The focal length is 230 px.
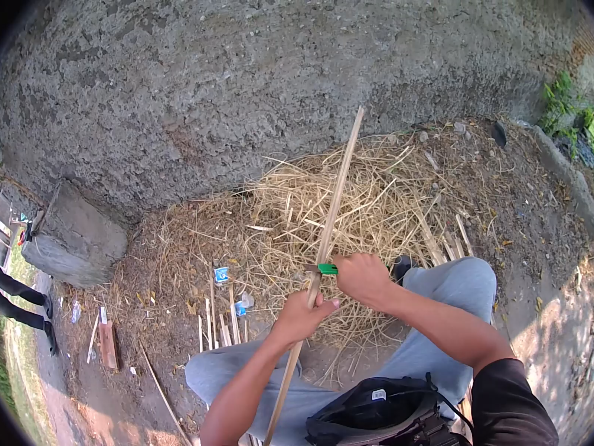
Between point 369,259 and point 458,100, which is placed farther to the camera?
point 458,100

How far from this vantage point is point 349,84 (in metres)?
0.774

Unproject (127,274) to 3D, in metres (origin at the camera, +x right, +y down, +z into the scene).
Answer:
(-0.903, 0.267, 0.946)

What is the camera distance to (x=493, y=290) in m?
0.301

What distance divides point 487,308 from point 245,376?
0.438 meters

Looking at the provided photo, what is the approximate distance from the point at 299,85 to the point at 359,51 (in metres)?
0.264

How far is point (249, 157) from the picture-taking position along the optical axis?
0.974 meters

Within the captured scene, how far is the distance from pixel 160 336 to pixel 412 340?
1.044 meters

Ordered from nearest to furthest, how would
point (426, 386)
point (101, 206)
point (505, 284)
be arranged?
point (426, 386), point (505, 284), point (101, 206)

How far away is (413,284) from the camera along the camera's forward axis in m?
0.665

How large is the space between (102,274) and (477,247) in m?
1.906

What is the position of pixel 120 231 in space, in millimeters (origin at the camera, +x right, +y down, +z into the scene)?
(-999, 47, 1009)

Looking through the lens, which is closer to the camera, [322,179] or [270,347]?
[270,347]

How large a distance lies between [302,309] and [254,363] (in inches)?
4.66

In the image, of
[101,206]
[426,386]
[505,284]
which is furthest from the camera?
[101,206]

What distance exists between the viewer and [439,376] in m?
0.297

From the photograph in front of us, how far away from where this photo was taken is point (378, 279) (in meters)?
0.360

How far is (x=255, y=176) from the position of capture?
1071mm

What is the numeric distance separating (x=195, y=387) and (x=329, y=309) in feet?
0.995

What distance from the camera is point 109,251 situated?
89.3 cm

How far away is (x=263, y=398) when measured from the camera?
1.099ft

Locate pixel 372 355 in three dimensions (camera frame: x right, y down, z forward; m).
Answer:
(0.259, 0.463, 0.674)
